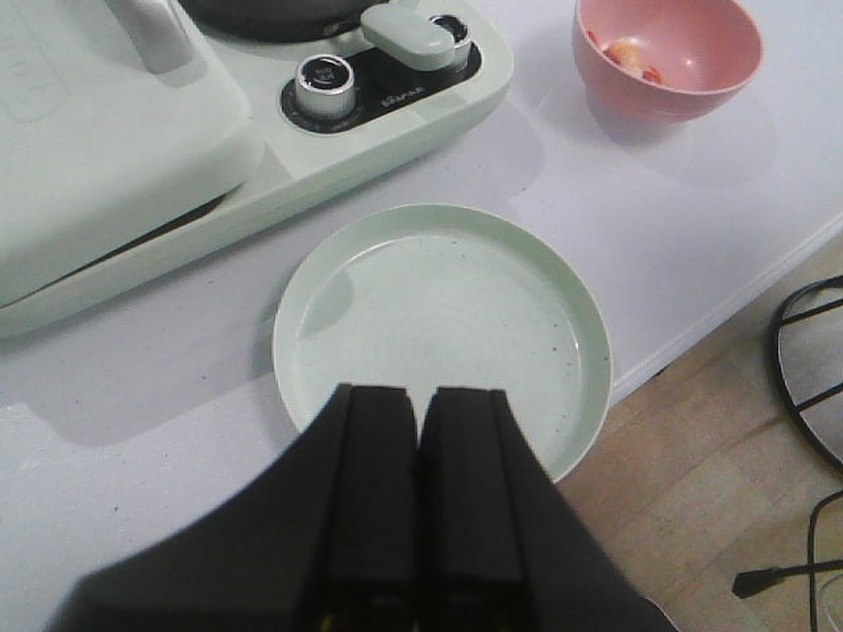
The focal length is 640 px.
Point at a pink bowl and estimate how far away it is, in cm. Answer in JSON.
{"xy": [704, 45], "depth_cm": 49.4}
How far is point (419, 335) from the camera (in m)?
0.37
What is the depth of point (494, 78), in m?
0.41
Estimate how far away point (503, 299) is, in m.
0.39
